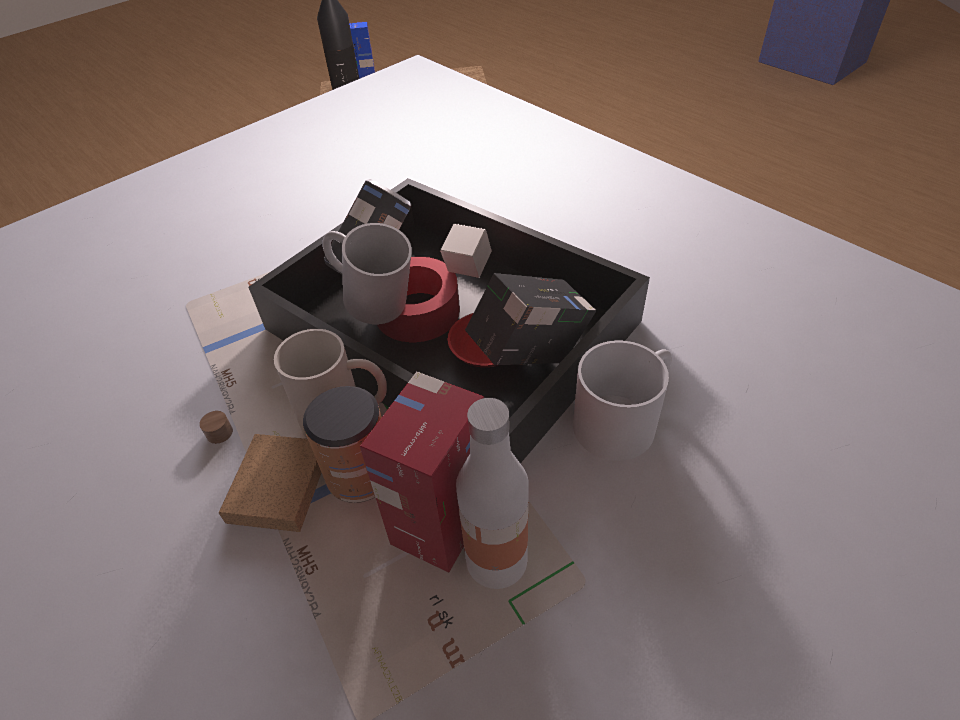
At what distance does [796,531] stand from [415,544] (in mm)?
376

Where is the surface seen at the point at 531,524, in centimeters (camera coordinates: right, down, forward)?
(5.2, 16.7, 66.5)

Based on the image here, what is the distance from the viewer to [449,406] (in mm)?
555

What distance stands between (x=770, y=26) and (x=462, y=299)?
2.985 metres

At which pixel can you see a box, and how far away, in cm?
(421, 468), 51.4 cm

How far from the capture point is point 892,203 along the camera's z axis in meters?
2.384

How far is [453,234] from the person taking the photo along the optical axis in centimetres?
83.3

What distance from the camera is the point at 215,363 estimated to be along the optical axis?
839 millimetres

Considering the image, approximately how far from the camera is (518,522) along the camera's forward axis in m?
0.544

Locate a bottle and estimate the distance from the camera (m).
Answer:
[493,499], 0.512 m

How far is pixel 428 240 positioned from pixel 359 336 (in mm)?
216

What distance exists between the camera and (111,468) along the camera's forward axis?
736 millimetres

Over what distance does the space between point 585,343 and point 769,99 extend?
2.774 meters

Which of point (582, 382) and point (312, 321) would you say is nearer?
point (582, 382)

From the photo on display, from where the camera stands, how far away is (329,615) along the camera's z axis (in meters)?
0.611

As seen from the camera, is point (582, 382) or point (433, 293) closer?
point (582, 382)

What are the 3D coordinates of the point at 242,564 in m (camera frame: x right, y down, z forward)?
(-0.236, 0.203, 0.651)

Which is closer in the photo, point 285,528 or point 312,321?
point 285,528

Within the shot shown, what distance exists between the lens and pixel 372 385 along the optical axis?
768 mm
